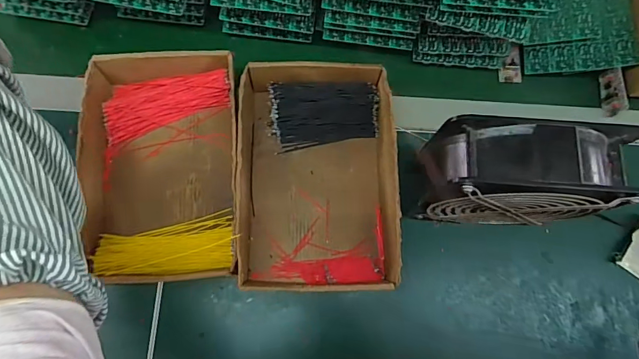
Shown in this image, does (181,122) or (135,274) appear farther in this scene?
(181,122)

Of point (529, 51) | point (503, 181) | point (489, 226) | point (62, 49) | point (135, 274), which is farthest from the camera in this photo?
point (62, 49)

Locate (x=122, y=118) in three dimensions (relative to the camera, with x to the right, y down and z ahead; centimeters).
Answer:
(-20.9, -6.5, 41.8)

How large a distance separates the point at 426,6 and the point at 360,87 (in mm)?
105

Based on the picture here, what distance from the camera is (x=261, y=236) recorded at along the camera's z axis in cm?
40.4

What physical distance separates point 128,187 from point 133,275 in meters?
0.097

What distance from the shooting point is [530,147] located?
0.285 metres

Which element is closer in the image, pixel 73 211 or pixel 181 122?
pixel 73 211

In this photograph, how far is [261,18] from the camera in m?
0.441

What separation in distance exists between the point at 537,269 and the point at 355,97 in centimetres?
26.3

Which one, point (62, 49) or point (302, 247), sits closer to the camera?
point (302, 247)

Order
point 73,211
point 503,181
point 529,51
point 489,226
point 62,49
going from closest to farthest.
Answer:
point 503,181
point 73,211
point 489,226
point 529,51
point 62,49

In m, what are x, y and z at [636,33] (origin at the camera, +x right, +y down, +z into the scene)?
(0.374, -0.172, 0.465)

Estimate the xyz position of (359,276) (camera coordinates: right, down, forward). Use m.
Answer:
(0.039, 0.094, 0.381)

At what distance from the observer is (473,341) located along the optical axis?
16.20 inches

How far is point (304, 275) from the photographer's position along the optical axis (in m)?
0.400

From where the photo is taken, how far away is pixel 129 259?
375 millimetres

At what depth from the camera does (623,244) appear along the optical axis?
0.416 meters

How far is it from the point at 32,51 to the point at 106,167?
0.826ft

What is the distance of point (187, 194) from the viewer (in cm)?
41.5

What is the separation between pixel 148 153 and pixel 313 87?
0.191 m

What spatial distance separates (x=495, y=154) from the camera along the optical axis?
0.290 meters

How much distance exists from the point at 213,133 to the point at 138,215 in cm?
11.5
